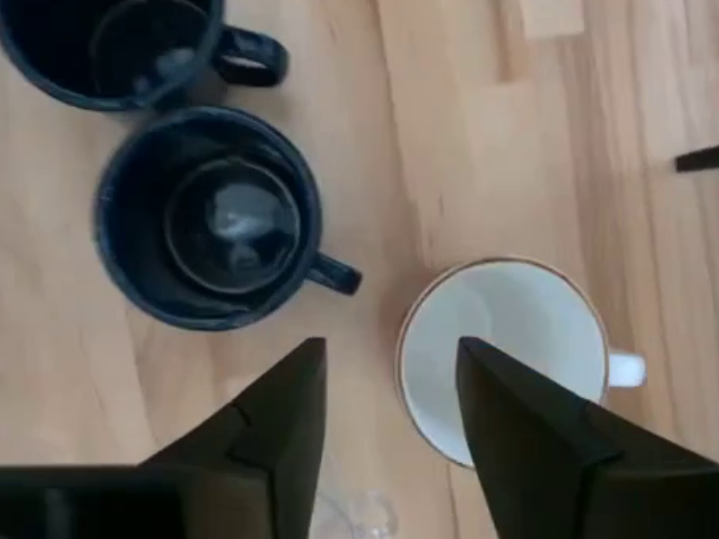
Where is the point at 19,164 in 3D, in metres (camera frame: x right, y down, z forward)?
(-0.202, -0.062, 0.303)

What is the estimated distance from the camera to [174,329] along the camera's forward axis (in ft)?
1.04

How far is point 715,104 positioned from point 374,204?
0.24 m

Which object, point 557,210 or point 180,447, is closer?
point 180,447

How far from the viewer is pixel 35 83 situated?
0.730 feet

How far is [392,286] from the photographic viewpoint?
1.090ft

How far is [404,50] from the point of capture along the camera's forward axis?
1.065ft

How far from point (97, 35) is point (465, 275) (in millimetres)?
255

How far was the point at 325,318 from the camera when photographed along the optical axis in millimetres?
328

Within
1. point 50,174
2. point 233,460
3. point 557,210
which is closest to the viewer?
point 233,460

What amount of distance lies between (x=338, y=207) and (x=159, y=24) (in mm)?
152

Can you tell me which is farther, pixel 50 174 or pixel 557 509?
pixel 50 174

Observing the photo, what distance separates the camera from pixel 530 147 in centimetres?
33.8

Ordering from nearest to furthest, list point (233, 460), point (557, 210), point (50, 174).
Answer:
point (233, 460), point (50, 174), point (557, 210)

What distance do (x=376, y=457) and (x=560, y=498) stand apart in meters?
0.29

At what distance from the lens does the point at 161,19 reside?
1.007 ft

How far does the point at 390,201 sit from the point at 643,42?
20.0 cm

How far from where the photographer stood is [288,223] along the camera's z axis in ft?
1.05

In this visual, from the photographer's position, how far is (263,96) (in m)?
0.32

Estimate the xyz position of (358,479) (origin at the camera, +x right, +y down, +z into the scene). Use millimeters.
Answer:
(-1, 136, 337)

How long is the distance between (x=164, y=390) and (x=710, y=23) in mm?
429

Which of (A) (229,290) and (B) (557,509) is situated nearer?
(B) (557,509)

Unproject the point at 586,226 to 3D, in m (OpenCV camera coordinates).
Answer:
(0.150, -0.028, 0.345)
